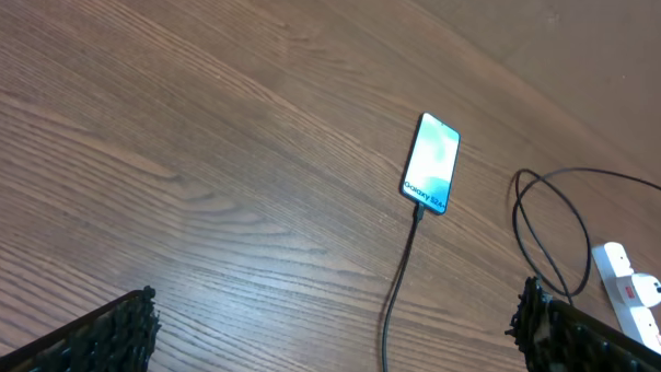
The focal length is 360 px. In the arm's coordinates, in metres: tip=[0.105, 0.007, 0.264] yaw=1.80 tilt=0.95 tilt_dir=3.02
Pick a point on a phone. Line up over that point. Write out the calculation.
Phone: pixel (426, 185)
Where the gripper would land: (192, 329)
Error right in the picture ≈ 0.285 m
Error up in the picture ≈ 0.194 m
Picture right, in the arm's axes = (cos(yaw), sin(yaw)) = (cos(1.80), sin(1.80)) = (-0.227, 0.974)
Picture up, in the arm's axes = (-sin(yaw), cos(yaw)) = (-0.974, -0.227)
Move = error right * picture right + error up * picture up = 0.285 * (-0.227, 0.974) + 0.194 * (-0.974, -0.227) = (-0.254, 0.234) m
Target = tip + move = (0.105, 0.007) + (-0.254, 0.234) = (-0.149, 0.241) m
Length of the move = sqrt((-0.254)^2 + 0.234^2) = 0.345 m
Lined up to begin with (within 0.02 m)? 0.345 >= 0.02, so no
